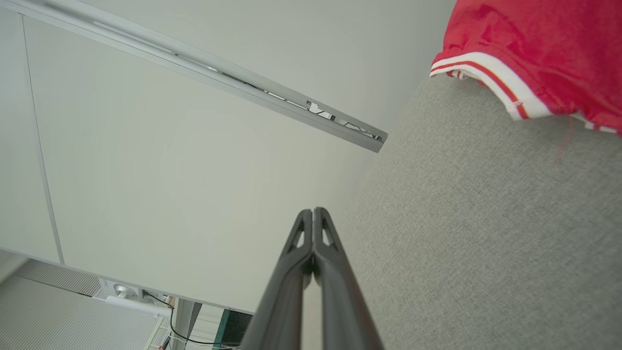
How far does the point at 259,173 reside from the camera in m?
0.785

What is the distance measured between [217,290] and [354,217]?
0.911 m

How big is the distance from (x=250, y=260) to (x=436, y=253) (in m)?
0.868

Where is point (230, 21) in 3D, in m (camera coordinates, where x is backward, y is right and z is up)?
(-0.585, -0.196, 0.426)

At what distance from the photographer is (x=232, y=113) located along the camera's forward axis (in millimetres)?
694

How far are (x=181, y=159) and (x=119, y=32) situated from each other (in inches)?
14.00

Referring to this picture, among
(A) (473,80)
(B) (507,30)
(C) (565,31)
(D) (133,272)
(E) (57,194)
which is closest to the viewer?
(C) (565,31)

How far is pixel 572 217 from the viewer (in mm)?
128

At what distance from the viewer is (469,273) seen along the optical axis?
0.575 ft

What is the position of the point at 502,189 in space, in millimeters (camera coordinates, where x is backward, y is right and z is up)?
(-172, 140, 3)

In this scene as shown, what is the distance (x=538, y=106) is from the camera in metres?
0.139

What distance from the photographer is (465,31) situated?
0.212 metres

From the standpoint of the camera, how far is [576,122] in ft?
0.459

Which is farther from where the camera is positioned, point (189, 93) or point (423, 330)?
point (189, 93)

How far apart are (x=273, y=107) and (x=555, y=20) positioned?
24.49 inches

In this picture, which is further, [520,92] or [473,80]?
[473,80]

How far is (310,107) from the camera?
68.8 cm

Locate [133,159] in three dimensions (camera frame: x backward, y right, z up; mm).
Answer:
(-760, -563, 108)

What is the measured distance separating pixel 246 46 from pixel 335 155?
0.380 metres

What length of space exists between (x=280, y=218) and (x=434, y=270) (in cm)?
69.9

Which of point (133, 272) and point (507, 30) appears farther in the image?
point (133, 272)

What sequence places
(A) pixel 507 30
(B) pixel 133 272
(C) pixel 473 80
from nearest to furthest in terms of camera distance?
(A) pixel 507 30 < (C) pixel 473 80 < (B) pixel 133 272

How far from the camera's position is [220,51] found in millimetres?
619
